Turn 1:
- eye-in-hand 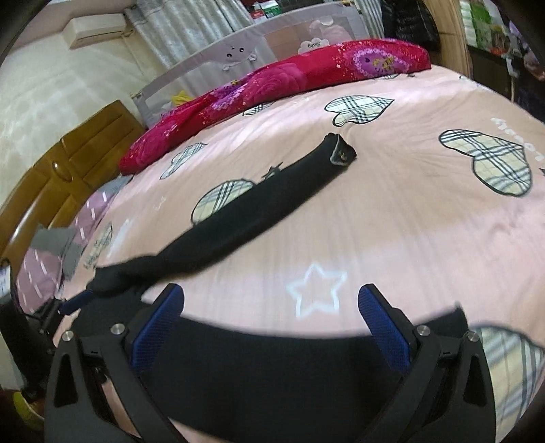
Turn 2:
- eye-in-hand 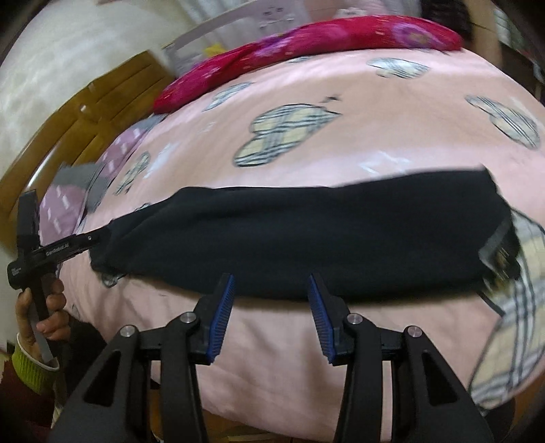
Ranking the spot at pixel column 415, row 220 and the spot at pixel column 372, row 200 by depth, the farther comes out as the spot at pixel column 372, row 200.
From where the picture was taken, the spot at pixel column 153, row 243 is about 11 inches away.
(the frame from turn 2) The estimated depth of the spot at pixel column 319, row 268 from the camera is 7 inches.
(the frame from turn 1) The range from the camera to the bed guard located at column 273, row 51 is 45 inches.
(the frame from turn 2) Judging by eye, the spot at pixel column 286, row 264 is 8 inches from the camera.
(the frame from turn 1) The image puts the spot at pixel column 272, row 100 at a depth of 27 inches.
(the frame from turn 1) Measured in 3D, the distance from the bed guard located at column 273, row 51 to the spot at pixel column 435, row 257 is 65 inches.
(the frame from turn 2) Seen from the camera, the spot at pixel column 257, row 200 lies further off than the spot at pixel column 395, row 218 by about 3 inches.
